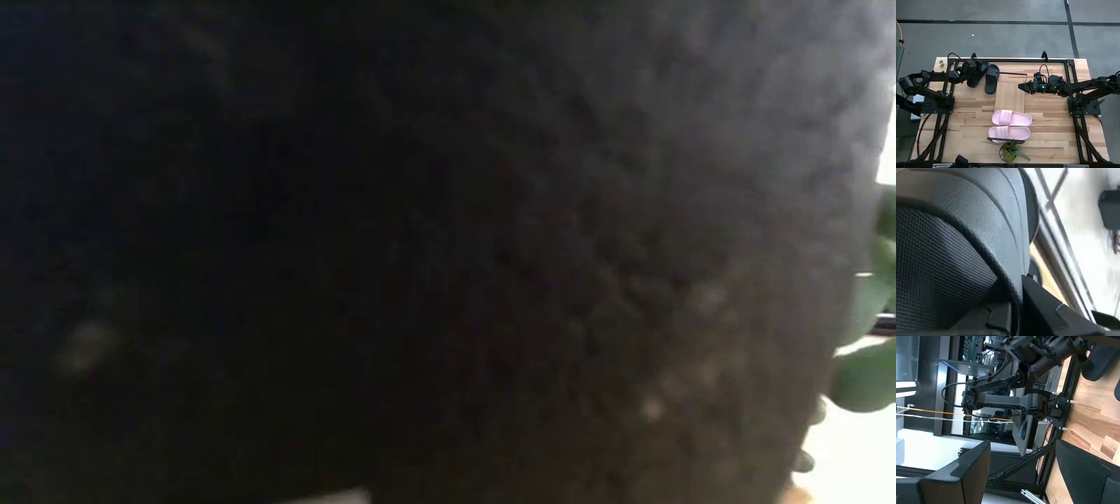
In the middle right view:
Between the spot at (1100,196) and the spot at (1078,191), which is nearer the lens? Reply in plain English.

That's the spot at (1078,191).

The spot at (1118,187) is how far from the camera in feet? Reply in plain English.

I'd say 11.9 feet.

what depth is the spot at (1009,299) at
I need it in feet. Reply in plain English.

Its depth is about 0.3 feet.

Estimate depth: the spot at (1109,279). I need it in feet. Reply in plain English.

Depth: 13.9 feet.

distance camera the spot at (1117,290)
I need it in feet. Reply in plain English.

It's about 15.6 feet away.

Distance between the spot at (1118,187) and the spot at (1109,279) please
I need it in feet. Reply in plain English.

Roughly 5.4 feet.

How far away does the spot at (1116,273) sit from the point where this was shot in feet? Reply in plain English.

15.0 feet or so.

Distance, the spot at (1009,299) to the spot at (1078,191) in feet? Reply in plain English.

9.4 feet or so.

